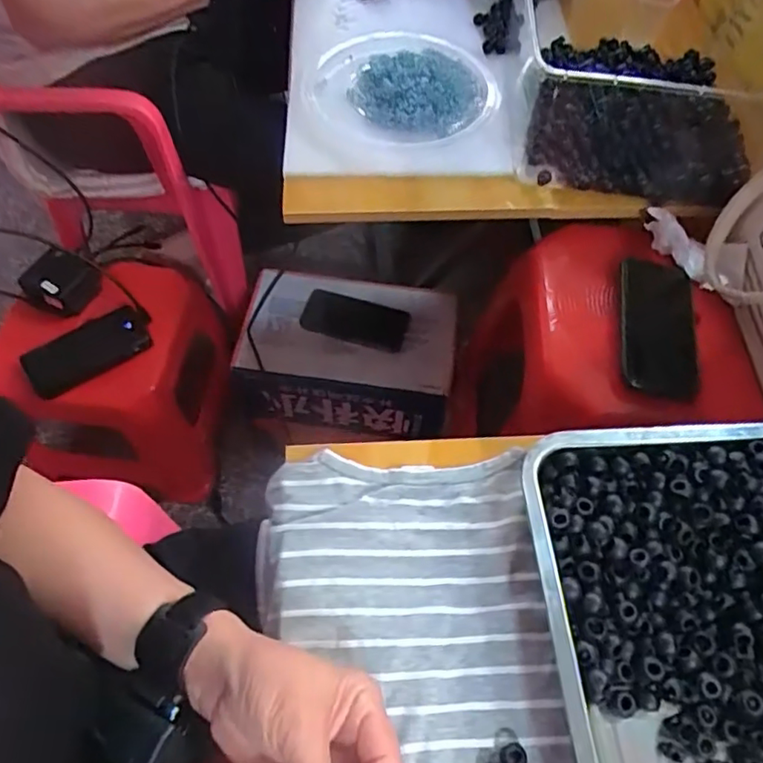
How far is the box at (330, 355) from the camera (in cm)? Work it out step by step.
Edge pixels: (232, 355), (454, 355)
Real size: about 36.0 cm
Size in the image = 454 - 232 = 222 px
Focal length: about 590 px
Distance = focal length * real size / size in the image = 590 * 36.0 / 222 = 95.7 cm
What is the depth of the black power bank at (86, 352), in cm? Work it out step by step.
Edge pixels: (29, 382), (147, 321)
Real size: about 17.8 cm
Size in the image = sqrt((147 - 29)^2 + (382 - 321)^2) = 133 px
Distance = focal length * real size / size in the image = 590 * 17.8 / 133 = 79.0 cm
